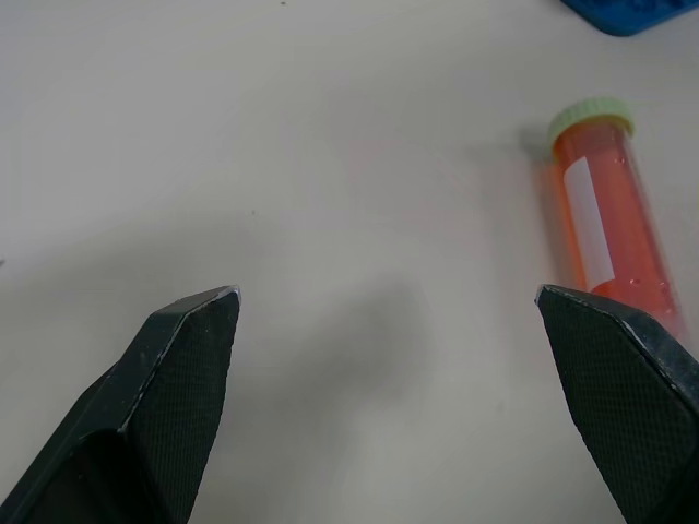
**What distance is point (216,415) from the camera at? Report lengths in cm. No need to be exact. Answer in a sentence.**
From the lens, point (216,415) is about 8 cm away.

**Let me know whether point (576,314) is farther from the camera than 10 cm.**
no

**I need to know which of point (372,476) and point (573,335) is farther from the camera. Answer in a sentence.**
As for point (372,476) and point (573,335), the farther away is point (372,476).

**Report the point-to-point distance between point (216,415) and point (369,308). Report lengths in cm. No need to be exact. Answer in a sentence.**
Point (216,415) and point (369,308) are 8 cm apart.

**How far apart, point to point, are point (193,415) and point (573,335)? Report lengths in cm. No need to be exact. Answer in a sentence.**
The distance of point (193,415) from point (573,335) is about 7 cm.

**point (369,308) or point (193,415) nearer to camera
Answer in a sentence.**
Out of point (369,308) and point (193,415), closest to the camera is point (193,415).

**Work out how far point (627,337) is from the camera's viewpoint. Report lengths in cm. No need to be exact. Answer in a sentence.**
Judging by eye, point (627,337) is 7 cm from the camera.

